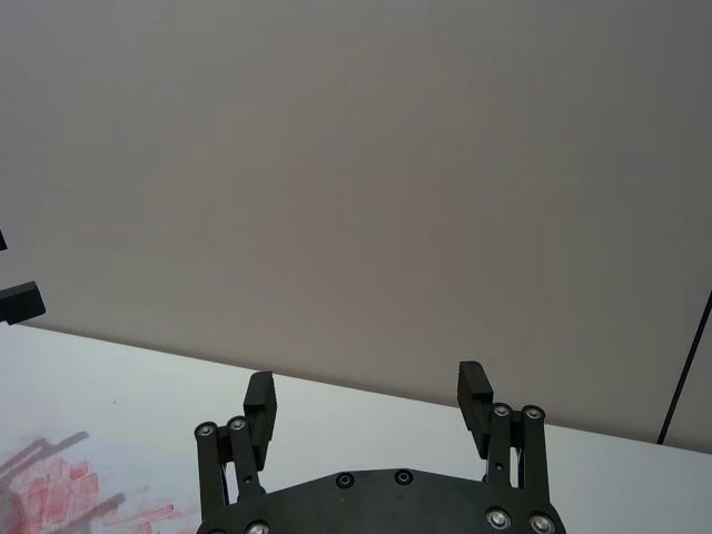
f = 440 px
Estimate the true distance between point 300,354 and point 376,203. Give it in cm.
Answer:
Best guess: 18.4 cm.
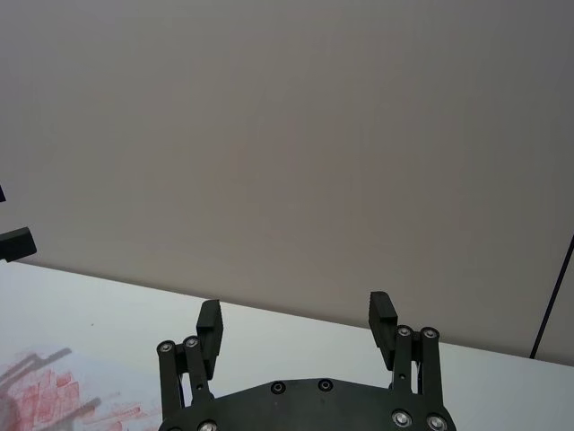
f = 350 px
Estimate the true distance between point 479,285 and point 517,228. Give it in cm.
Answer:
Best guess: 7.9 cm.
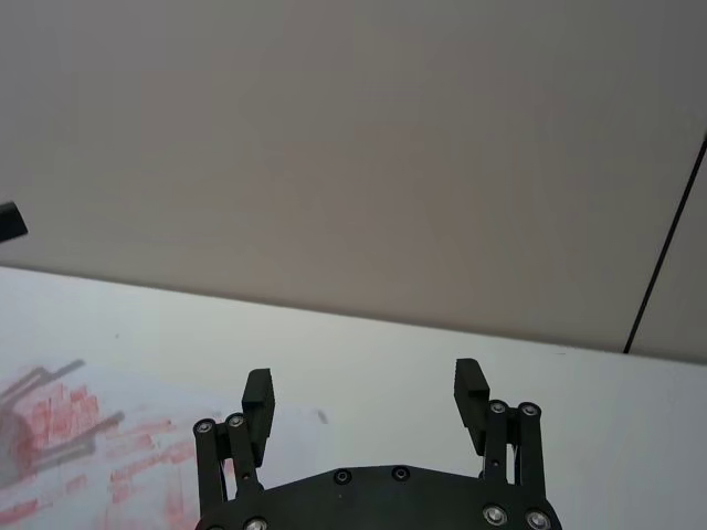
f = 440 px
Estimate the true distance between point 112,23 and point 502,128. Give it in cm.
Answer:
Best guess: 34.6 cm.
